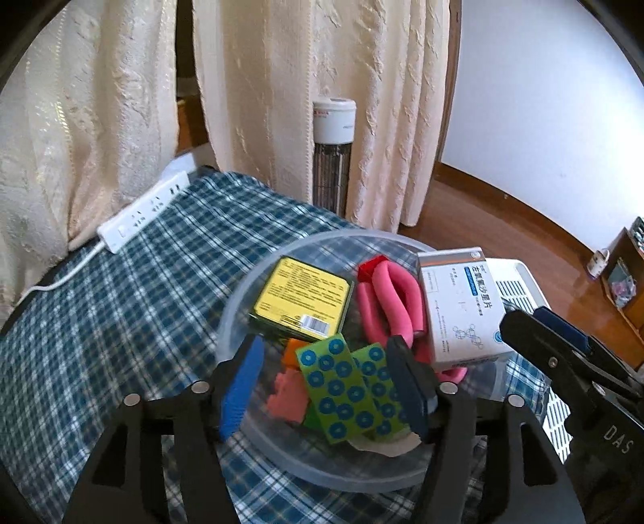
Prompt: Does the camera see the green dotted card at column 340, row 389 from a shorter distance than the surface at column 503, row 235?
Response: yes

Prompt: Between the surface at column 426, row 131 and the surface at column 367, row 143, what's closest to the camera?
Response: The surface at column 367, row 143 is in front.

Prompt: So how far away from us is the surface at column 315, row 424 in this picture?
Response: That's 12.9 centimetres.

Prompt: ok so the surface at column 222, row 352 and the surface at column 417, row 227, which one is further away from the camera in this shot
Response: I'd go with the surface at column 417, row 227.

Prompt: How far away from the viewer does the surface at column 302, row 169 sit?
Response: Its depth is about 48.7 centimetres.

